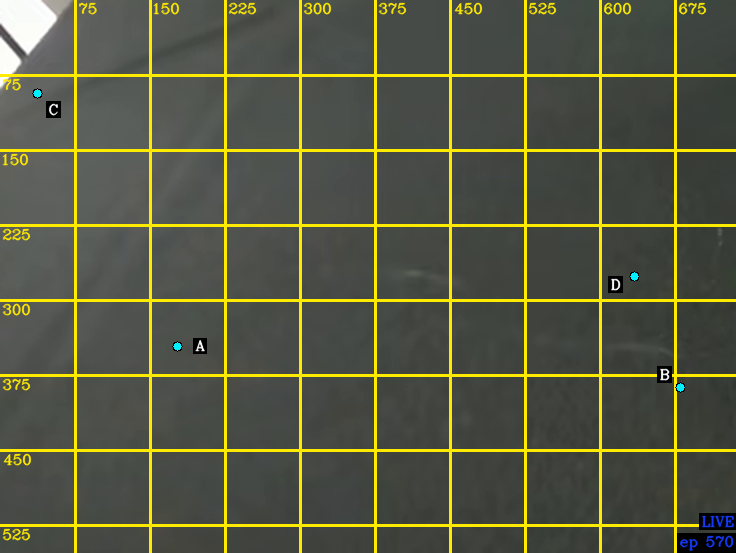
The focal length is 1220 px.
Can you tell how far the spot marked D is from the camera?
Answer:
Approximately 311 millimetres.
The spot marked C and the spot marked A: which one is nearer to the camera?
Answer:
The spot marked A.
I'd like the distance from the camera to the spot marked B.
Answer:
Approximately 274 millimetres.
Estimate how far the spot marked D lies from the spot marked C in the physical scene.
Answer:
Approximately 481 millimetres.
